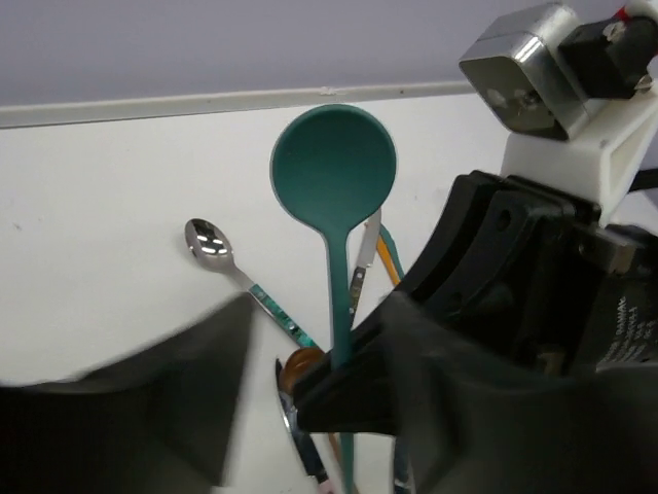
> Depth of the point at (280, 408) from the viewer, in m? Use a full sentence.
From the viewpoint of this photo, the point at (280, 408) is 0.378 meters away.
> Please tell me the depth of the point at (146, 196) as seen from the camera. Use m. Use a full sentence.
The z-distance from the camera to the point at (146, 196) is 0.455 meters.
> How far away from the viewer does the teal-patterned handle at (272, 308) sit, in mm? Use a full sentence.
From the lens, the teal-patterned handle at (272, 308) is about 417 millimeters away.
